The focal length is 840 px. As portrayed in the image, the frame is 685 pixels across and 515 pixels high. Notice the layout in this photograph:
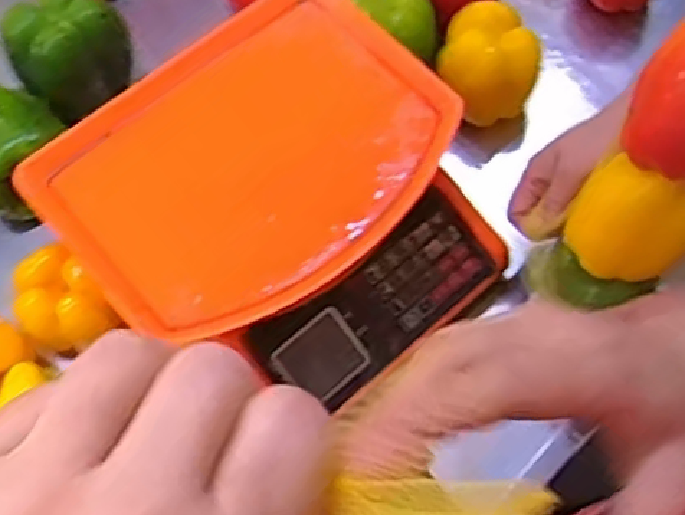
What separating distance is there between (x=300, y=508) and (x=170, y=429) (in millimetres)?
31

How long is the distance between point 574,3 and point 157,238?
49.0 centimetres

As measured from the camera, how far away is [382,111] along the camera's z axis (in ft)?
2.130

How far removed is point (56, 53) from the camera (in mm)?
716

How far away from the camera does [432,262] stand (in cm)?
66.4

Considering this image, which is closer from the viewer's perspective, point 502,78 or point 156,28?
point 502,78

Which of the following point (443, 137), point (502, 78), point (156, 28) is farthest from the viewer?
point (156, 28)

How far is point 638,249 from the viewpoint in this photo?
0.555m

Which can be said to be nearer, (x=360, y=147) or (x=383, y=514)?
(x=383, y=514)

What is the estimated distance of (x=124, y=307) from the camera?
589 millimetres

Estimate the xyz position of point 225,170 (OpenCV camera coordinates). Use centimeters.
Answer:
(-8.9, -6.6, 64.5)

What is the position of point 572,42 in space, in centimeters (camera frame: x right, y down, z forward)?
(23.9, -22.4, 86.2)

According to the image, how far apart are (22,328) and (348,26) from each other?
0.350m

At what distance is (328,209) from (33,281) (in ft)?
0.770

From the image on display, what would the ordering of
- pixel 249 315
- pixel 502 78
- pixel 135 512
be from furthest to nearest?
pixel 502 78, pixel 249 315, pixel 135 512

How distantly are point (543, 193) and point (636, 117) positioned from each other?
0.132 meters

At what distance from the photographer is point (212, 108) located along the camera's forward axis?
2.204 ft

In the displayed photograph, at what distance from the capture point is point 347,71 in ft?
2.195

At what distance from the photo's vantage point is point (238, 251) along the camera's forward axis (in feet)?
2.003

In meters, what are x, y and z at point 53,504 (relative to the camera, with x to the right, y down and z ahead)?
(-0.056, 0.048, 0.168)

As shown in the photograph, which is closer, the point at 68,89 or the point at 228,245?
the point at 228,245

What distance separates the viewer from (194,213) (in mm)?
628

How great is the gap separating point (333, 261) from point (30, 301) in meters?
0.242
